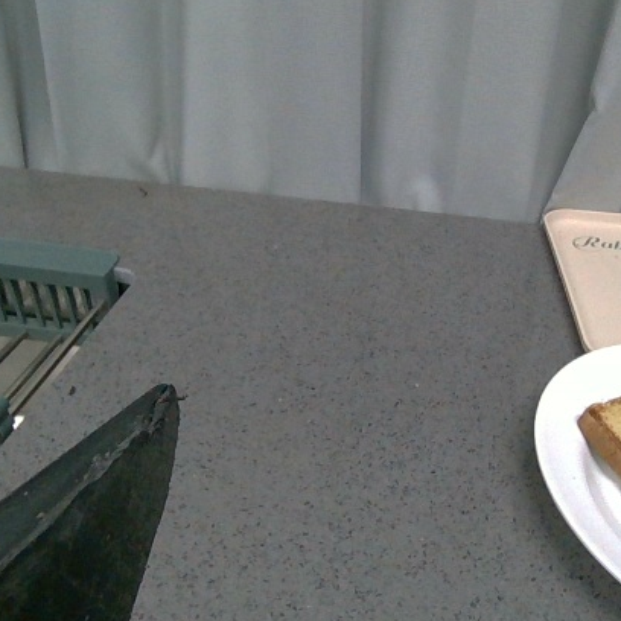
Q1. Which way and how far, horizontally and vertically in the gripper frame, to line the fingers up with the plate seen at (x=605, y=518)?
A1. 12.2 centimeters to the right / 20.5 centimeters down

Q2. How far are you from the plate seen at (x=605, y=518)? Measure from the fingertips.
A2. 28.3 centimeters

